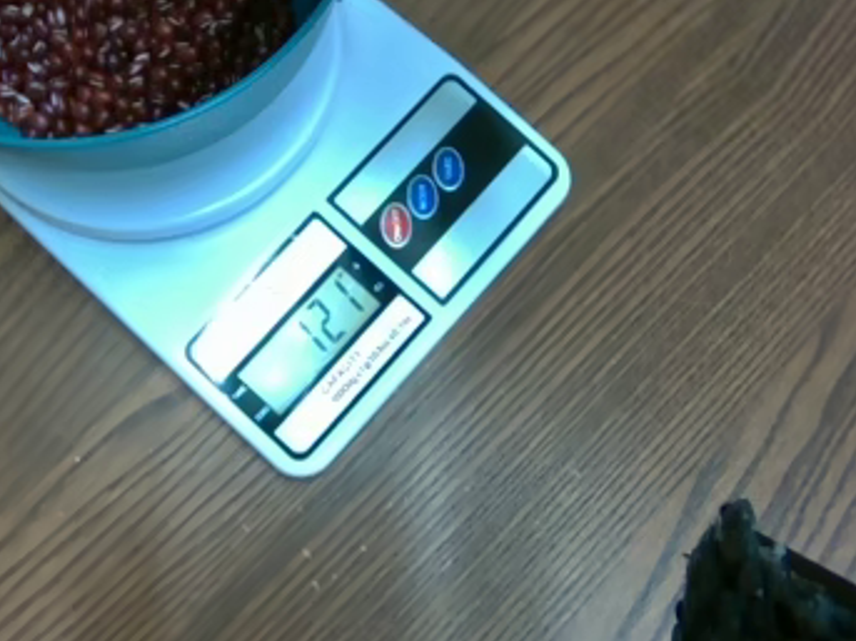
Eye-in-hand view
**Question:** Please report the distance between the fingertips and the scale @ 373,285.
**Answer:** I'd put it at 19.1 centimeters.

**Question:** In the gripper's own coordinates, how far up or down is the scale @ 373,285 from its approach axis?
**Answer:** Move 5.5 centimeters down.

